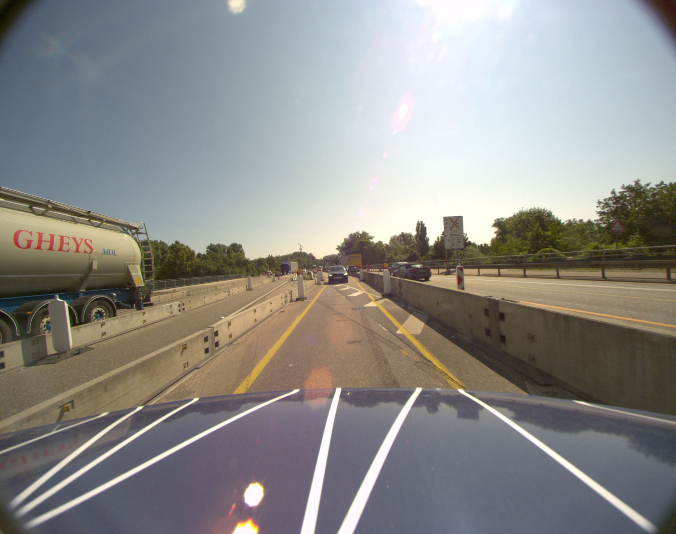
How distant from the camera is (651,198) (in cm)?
1620

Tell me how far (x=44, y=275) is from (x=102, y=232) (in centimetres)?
251

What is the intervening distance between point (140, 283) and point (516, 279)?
20692 mm

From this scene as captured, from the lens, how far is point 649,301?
727 centimetres

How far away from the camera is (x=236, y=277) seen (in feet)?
203

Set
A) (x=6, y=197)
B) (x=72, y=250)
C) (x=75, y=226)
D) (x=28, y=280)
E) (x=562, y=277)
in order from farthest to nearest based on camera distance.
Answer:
(x=562, y=277) > (x=75, y=226) > (x=72, y=250) > (x=28, y=280) > (x=6, y=197)

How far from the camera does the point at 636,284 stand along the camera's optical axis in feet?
32.9

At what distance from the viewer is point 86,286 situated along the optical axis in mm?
7221

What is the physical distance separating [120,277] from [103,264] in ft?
3.24

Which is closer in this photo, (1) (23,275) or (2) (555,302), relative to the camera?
(1) (23,275)

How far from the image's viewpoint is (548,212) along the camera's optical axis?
61.9 m

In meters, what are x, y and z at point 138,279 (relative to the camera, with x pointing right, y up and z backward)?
(-7.77, -0.36, -9.17)

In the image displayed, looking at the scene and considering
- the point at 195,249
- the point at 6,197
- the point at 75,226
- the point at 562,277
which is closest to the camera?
the point at 6,197

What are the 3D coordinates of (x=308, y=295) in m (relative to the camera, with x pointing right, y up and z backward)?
(-1.88, -1.58, -14.56)

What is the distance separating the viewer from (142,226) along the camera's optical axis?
9502 mm

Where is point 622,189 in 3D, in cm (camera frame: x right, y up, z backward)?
(2343, 663, -1964)

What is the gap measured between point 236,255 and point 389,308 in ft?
250

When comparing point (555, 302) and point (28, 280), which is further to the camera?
point (555, 302)

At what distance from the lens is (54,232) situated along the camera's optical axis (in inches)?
246

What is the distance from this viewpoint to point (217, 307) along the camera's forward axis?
39.4 ft

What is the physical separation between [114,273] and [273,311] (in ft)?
18.2

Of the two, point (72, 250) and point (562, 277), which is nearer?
point (72, 250)

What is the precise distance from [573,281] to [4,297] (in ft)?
68.9
